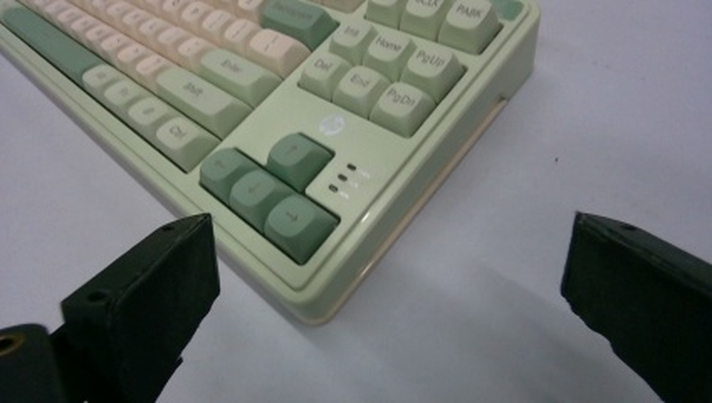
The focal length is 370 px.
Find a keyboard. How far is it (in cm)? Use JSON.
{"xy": [294, 113], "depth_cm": 14.5}
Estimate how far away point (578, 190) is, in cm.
13.6
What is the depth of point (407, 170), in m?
0.124
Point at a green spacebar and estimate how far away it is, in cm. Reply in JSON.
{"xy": [68, 54], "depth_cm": 19.3}
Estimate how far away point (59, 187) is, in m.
0.181
